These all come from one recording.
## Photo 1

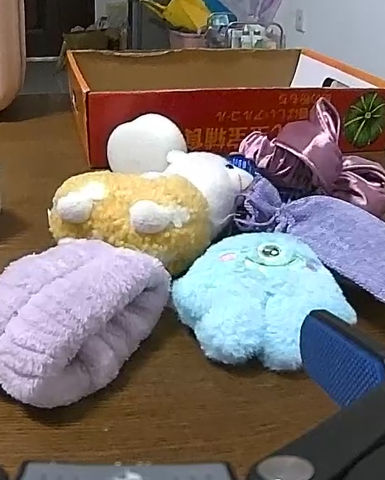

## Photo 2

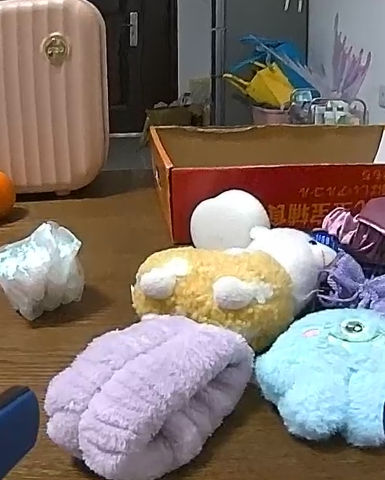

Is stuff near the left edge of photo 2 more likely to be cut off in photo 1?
yes
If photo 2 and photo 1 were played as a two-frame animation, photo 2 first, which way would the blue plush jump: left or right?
left
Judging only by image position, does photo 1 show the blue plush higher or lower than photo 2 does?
higher
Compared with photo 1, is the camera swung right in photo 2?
no
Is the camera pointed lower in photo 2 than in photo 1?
no
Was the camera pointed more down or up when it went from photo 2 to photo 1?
down
